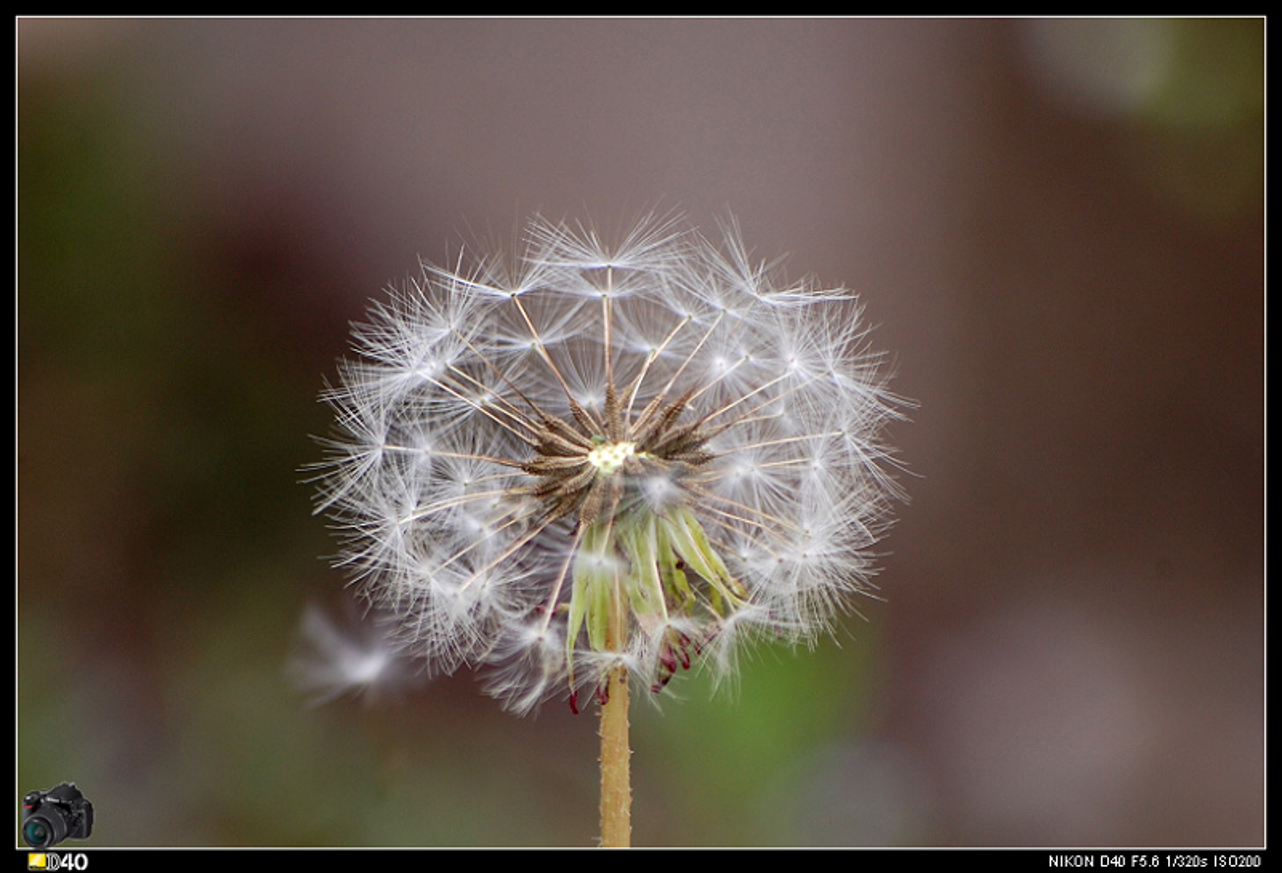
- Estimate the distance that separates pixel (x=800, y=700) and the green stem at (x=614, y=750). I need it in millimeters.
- Roughly 34mm.
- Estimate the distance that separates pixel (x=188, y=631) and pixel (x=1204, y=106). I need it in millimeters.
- Roughly 102mm.
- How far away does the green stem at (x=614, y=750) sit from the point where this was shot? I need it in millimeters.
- Roughly 71mm.
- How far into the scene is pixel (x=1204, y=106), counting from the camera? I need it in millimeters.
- Roughly 98mm.
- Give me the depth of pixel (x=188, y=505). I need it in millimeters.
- Roughly 99mm.
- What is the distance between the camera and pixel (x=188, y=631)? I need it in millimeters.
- Roughly 100mm.
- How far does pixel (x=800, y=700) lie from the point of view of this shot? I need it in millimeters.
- Roughly 100mm.
